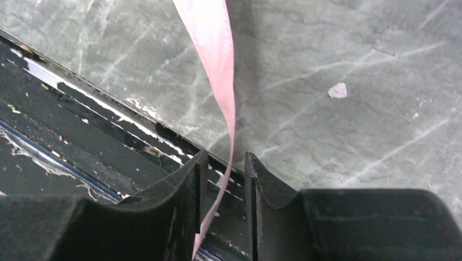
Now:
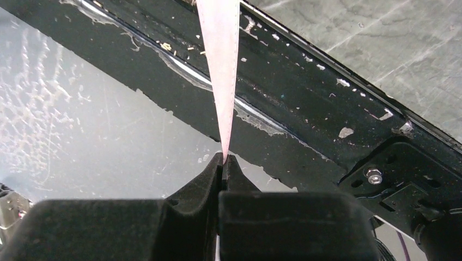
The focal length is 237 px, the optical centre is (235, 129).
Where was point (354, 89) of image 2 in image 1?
hidden
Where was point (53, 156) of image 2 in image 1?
out of view
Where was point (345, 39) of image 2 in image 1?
hidden
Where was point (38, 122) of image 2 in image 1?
out of view
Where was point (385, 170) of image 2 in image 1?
moved
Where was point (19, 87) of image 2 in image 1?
out of view
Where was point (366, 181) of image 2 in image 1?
moved
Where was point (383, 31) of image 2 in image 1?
[364, 186]
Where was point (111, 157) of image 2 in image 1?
out of view
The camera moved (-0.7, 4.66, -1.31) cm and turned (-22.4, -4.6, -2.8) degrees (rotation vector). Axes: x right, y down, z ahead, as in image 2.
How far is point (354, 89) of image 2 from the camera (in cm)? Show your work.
Match in image 1: hidden, so can't triangulate
Estimated depth ~ 17.3 cm
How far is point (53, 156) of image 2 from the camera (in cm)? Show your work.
Match in image 1: out of view, so can't triangulate
Estimated depth ~ 33.7 cm
